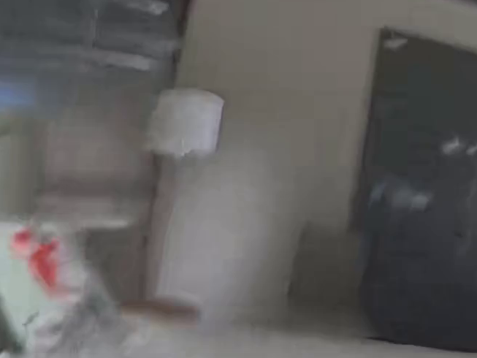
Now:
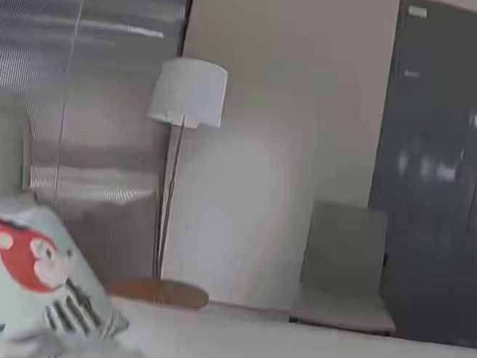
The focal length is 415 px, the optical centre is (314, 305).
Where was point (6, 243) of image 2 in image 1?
[32, 249]
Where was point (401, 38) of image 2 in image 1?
[379, 69]
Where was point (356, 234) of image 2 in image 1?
[337, 254]
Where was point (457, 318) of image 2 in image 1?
[436, 334]
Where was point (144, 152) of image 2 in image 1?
[139, 181]
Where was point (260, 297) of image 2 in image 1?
[250, 312]
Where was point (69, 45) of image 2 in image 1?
[74, 76]
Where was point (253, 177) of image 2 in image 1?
[240, 203]
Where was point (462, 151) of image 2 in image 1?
[436, 177]
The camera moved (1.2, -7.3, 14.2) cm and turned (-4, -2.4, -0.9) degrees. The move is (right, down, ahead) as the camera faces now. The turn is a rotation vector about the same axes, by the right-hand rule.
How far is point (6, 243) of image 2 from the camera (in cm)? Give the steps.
In image 1: (32, 249)
Lens distortion: too large to triangulate
Depth ≈ 71.4 cm
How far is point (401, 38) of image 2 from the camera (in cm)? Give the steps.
In image 1: (379, 69)
Lens distortion: too large to triangulate
Depth ≈ 231.9 cm
